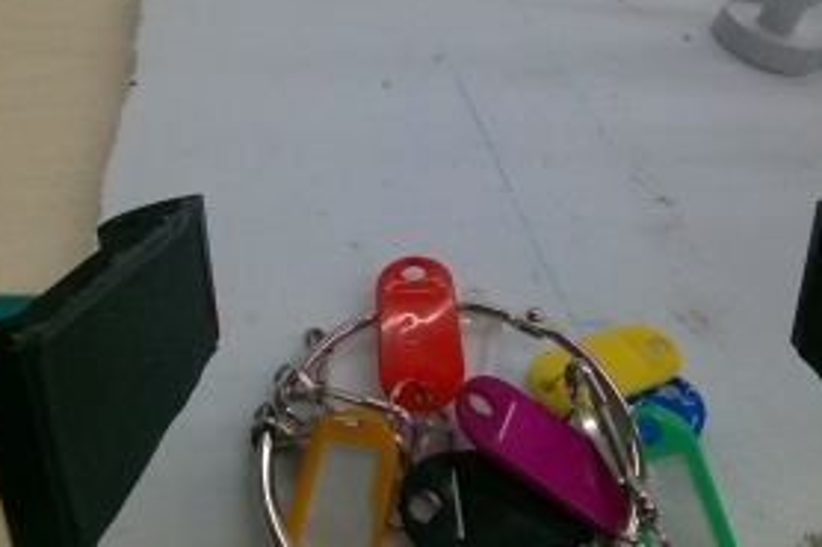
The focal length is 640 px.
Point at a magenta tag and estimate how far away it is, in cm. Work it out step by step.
Pixel: (530, 442)
Edges: (460, 394), (626, 507)
Apparent size = √((626 - 460)² + (507 - 394)²) = 201 px
True size ≈ 4.3 cm
Depth = focal length · true size / apparent size = 640 · 4.3 / 201 = 13.7 cm
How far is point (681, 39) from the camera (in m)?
0.347
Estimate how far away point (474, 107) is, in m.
0.271
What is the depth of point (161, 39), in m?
0.270
